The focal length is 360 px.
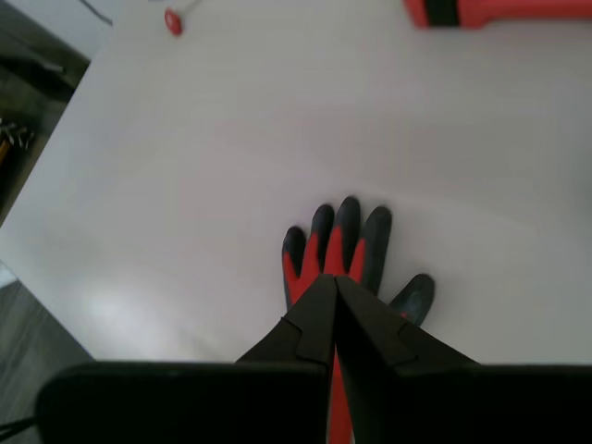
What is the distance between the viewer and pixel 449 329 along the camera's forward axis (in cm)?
30.8

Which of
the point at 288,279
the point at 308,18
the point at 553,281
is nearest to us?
the point at 553,281

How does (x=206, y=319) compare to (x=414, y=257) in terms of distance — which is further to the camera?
(x=206, y=319)

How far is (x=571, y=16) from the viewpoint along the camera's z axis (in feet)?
1.070

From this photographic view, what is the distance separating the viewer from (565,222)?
0.288 m

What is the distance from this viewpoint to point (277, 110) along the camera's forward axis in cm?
47.2

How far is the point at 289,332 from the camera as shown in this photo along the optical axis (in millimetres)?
68

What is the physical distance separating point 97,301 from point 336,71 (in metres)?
0.479

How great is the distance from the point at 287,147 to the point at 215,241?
0.494 ft

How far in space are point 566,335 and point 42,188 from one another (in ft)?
2.880

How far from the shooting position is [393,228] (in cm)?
35.5

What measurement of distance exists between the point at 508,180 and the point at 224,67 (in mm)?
433

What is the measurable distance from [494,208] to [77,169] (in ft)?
2.317

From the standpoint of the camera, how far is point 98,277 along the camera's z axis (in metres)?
0.560

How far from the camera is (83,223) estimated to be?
619 millimetres

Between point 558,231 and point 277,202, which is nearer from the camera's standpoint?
point 558,231

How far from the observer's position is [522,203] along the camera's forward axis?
0.306m

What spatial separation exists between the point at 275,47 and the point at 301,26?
0.046m

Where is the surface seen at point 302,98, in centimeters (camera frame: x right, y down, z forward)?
(0.1, -16.1, 45.8)

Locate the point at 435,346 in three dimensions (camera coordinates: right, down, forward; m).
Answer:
(0.024, 0.022, 0.063)

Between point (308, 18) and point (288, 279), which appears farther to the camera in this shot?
point (308, 18)

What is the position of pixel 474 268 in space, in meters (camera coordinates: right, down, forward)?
(0.150, 0.039, 0.311)

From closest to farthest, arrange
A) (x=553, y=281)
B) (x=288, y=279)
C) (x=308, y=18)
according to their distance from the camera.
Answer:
(x=553, y=281) → (x=288, y=279) → (x=308, y=18)
